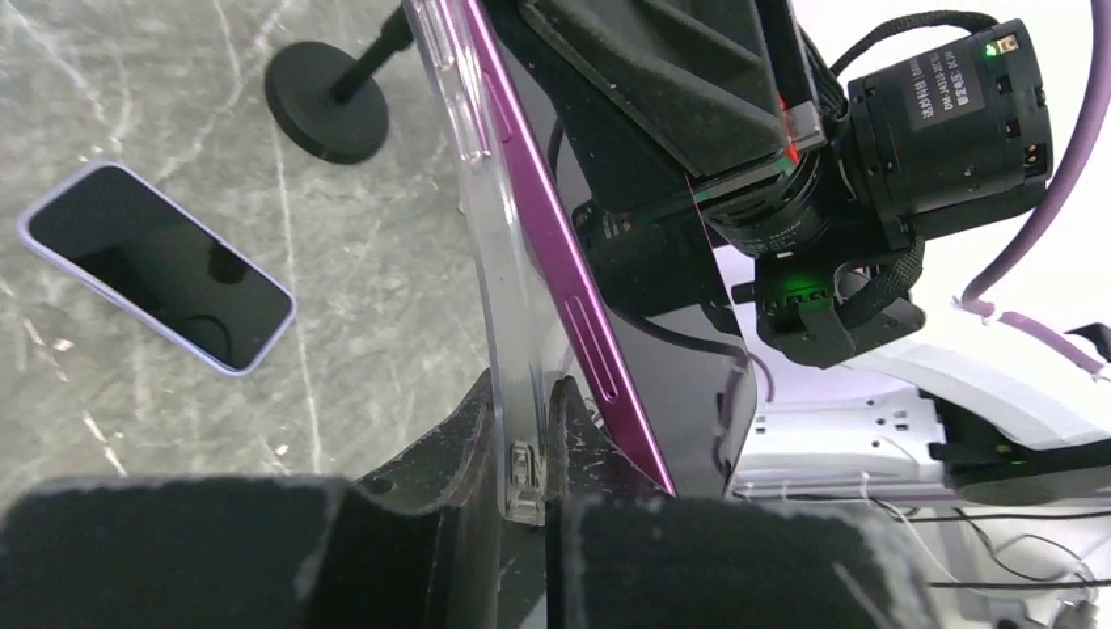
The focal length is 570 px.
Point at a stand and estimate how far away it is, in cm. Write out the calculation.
Pixel: (325, 98)
Edge pixels: (331, 45), (370, 156)
Span in the image = √((370 − 331)² + (156 − 45)²) = 118 px
True span ≈ 10.1 cm
Distance = focal length × true span / span in the image = 570 × 10.1 / 118 = 48.8 cm
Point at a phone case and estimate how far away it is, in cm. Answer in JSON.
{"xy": [94, 167], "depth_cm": 35.6}
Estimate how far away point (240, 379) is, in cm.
39.3
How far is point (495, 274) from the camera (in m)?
0.096
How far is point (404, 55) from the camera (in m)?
0.580
